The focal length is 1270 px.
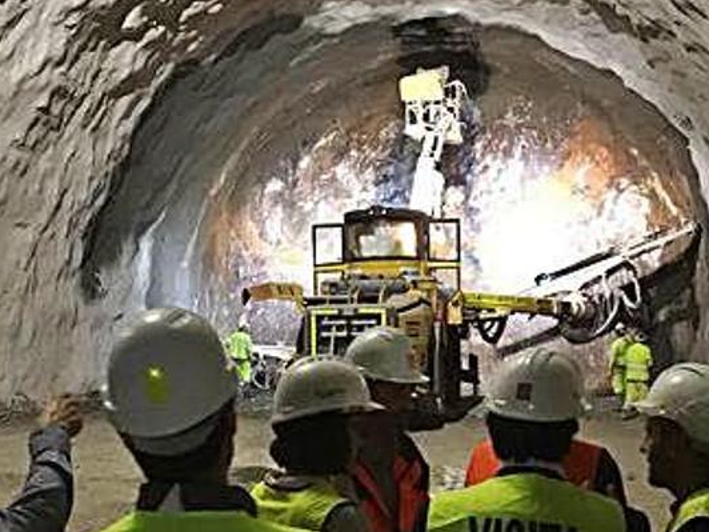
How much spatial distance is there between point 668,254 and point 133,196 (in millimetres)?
6417

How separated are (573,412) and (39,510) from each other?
3.22 feet

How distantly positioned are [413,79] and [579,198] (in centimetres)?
263

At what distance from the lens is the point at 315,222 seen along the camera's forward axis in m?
16.8

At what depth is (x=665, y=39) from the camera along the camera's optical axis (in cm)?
907

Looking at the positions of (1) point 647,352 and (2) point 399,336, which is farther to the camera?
(1) point 647,352

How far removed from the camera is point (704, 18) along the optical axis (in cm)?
769

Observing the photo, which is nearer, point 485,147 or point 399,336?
point 399,336

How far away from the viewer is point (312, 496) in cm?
232

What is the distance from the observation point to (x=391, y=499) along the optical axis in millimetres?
3204

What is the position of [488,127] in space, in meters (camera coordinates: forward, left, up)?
(16.63, -1.73, 1.80)

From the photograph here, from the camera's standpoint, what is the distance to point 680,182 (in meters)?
14.4

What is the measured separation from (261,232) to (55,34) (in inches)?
322

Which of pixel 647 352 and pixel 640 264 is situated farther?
pixel 640 264

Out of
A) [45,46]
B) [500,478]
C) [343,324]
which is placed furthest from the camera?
[343,324]

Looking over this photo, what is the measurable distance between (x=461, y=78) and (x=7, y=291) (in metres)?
8.10

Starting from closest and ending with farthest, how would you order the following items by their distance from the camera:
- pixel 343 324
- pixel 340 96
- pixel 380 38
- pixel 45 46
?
pixel 45 46
pixel 343 324
pixel 380 38
pixel 340 96

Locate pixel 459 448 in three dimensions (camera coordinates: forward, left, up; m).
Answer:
(9.35, -0.76, -1.33)

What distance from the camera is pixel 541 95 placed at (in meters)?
16.2

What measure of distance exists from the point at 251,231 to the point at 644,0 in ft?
28.8

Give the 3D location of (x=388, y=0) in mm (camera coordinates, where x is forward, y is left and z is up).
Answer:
(11788, -313, 2453)

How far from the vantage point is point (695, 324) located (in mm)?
14365

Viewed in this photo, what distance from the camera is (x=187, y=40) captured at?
10312 mm
